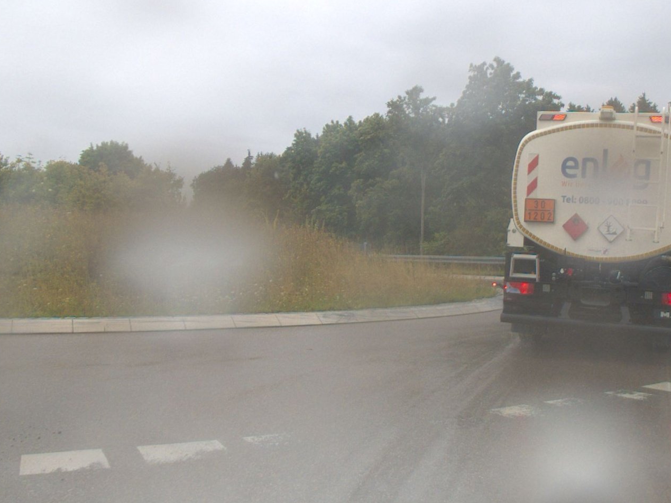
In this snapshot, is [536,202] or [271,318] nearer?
[536,202]

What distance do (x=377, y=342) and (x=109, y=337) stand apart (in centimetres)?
470

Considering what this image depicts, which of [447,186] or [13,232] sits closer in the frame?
[447,186]

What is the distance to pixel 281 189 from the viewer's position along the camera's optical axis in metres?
15.6

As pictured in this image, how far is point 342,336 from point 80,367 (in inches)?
178

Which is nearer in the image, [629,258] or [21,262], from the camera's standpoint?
[629,258]

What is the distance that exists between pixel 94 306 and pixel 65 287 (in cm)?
59

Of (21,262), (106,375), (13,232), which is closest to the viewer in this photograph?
(106,375)

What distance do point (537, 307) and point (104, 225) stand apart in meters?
7.96

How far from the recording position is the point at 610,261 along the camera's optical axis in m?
10.6

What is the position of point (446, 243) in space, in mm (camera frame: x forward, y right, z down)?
(11036, 1440, -94)

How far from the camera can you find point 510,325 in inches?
427

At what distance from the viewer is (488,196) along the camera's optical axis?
1098 centimetres

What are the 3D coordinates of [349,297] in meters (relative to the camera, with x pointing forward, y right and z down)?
(15.74, 0.27, 0.81)

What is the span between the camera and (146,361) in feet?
49.7

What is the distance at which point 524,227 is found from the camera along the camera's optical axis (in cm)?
1100

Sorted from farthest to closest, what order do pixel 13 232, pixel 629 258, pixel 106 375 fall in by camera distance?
pixel 13 232 → pixel 106 375 → pixel 629 258

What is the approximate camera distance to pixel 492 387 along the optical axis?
35.1ft

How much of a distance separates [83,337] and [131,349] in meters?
0.82

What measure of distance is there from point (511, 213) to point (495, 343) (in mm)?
1628

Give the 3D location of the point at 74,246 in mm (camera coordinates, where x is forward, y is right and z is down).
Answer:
(14907, -4451, -90)

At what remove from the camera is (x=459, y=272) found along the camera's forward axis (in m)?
11.0

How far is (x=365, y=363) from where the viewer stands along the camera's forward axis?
15.5 m
